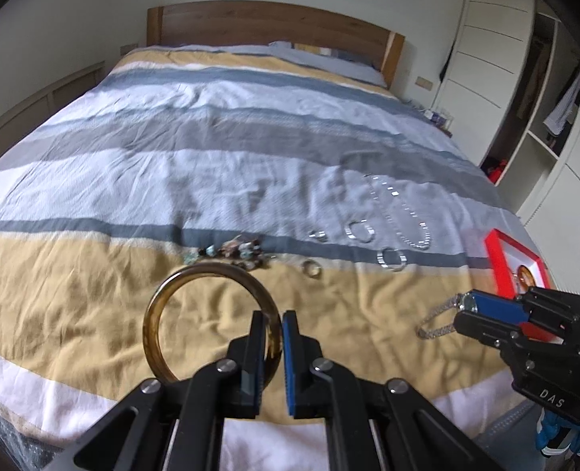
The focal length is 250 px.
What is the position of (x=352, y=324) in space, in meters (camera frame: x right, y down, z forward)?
(0.064, 0.089, 0.231)

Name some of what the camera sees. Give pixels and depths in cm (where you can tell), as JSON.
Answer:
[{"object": "amber bangle", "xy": [166, 299]}, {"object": "wooden headboard", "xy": [273, 24]}, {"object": "striped bedcover", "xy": [237, 152], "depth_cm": 39.5}]

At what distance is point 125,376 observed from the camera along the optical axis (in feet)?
0.458

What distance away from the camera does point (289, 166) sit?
1.299 feet

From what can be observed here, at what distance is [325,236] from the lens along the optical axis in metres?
0.305

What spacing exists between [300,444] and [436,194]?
1.581 feet

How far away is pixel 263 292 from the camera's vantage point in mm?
115

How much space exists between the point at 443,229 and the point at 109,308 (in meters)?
0.481

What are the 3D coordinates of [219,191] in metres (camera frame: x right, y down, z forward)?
(-0.093, -0.060, 0.318)

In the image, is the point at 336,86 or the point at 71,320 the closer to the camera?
the point at 71,320

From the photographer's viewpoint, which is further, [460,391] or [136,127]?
[136,127]

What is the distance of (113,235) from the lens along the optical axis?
0.759 feet

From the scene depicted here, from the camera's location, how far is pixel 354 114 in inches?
27.43

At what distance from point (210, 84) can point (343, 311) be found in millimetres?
870

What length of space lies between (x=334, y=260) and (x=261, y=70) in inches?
44.59

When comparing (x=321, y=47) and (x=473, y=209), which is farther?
(x=321, y=47)

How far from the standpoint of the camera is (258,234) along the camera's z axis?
278 mm

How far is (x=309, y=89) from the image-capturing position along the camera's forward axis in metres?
0.841
